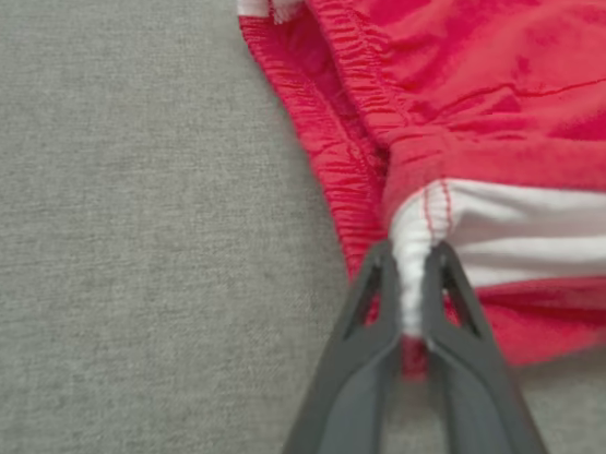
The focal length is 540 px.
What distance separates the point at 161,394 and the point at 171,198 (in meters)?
0.065

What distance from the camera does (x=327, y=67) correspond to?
0.213 metres

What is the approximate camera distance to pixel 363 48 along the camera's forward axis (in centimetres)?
19.9

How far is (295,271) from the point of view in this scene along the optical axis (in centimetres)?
16.9

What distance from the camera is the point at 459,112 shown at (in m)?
0.193

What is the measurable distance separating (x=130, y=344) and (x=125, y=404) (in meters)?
0.016

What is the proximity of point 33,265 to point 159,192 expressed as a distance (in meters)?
0.041

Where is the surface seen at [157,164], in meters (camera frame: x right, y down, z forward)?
(-0.048, -0.021, 0.195)

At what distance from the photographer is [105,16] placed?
0.829ft

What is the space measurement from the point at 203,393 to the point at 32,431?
0.129 ft

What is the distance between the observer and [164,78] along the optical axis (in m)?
0.224

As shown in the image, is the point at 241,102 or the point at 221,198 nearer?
the point at 221,198

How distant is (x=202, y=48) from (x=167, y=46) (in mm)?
14

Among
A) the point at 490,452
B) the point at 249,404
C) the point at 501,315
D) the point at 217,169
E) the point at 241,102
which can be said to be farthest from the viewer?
the point at 241,102

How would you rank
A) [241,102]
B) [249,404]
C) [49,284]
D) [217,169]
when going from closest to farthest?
[249,404], [49,284], [217,169], [241,102]

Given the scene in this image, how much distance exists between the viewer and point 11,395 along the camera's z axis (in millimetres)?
149

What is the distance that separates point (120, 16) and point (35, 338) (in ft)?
0.508

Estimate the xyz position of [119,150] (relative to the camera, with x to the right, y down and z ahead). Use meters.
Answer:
(-0.061, -0.026, 0.199)

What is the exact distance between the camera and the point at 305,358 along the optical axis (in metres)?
0.154

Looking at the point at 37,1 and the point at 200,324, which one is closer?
the point at 200,324

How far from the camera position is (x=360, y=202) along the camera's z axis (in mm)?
169

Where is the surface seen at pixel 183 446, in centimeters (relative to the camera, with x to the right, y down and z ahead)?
(-2.8, 5.4, 14.1)
